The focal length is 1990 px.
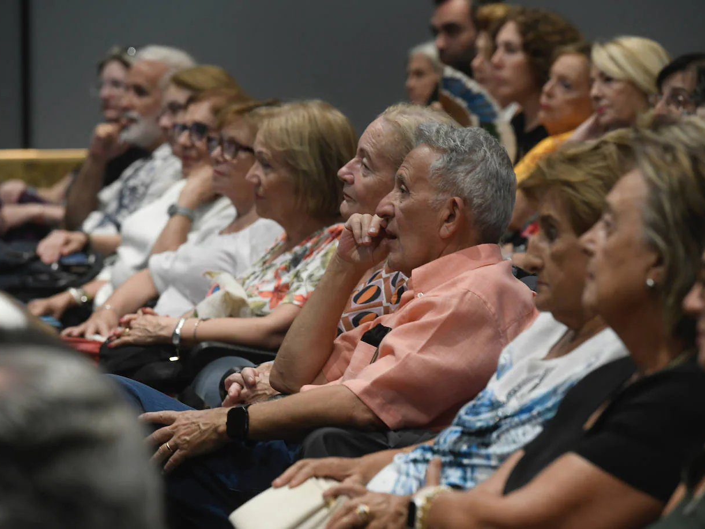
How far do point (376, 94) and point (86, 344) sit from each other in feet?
20.6

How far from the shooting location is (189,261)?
7775mm

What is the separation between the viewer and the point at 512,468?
3.59m

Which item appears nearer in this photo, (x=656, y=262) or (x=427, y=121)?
(x=656, y=262)

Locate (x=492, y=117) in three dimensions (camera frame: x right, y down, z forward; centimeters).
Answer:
(67, -70, 949)

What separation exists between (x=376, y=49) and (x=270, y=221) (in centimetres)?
599

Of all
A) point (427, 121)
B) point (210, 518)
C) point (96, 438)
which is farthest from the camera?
point (427, 121)

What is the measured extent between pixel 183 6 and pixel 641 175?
11.8 meters

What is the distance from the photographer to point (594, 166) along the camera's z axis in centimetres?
375

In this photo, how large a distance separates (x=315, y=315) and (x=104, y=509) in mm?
3390

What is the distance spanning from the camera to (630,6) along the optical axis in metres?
11.6

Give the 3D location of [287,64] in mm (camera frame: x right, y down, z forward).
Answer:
(-459, -1421, 14137)

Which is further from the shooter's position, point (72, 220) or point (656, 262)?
point (72, 220)

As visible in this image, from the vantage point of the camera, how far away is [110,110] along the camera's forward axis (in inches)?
495

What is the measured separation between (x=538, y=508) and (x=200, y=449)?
1681 millimetres

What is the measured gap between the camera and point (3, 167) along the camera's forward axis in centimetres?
1424

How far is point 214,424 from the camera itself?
15.6 ft

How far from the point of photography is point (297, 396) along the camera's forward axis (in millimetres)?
4640

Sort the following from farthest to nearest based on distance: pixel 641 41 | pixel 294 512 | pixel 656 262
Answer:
pixel 641 41, pixel 294 512, pixel 656 262

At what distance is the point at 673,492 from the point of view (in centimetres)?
306

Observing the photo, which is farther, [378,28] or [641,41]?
[378,28]

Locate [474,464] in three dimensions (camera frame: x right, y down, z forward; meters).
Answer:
(0.24, 0.39, 3.87)

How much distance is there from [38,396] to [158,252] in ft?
22.9
